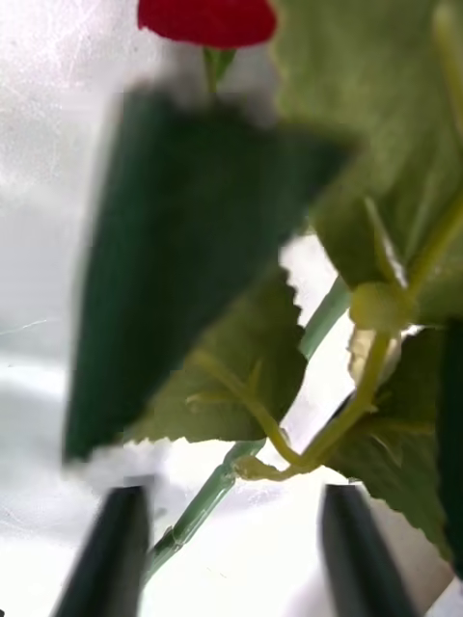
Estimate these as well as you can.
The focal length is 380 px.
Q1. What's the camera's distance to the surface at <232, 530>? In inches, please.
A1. approximately 4.6 in

